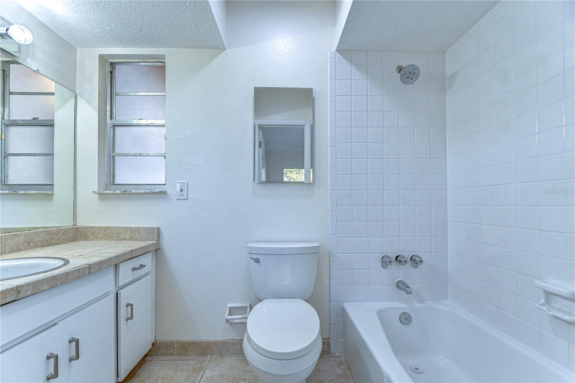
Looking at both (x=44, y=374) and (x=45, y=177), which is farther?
(x=45, y=177)

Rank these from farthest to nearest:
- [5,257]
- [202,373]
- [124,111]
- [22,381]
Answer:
[124,111], [202,373], [5,257], [22,381]

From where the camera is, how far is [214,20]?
144cm

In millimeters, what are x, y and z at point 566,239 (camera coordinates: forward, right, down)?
(980, 1111, 193)

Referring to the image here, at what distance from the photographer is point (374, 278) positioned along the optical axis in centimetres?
167

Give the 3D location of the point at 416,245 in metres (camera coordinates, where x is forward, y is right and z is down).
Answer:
(1.68, 0.88, 0.37)

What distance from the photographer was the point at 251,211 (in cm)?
169

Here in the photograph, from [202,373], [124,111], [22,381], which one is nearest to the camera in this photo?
[22,381]

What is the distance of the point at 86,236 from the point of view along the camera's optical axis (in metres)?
1.67

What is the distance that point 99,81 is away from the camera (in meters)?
1.70

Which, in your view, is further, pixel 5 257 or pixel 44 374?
pixel 5 257

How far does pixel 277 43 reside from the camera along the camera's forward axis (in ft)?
5.62

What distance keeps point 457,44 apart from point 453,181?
89 cm

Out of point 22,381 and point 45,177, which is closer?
point 22,381

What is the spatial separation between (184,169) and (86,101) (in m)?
0.82

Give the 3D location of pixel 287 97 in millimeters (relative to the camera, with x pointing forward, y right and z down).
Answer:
(1701, -1, -651)

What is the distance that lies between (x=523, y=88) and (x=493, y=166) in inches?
15.3

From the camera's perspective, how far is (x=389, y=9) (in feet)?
4.29

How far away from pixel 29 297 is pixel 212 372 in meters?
1.07

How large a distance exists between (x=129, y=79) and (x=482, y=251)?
257 centimetres

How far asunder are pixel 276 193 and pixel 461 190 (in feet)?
3.91

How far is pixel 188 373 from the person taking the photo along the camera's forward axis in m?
1.47

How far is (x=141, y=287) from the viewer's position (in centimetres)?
149
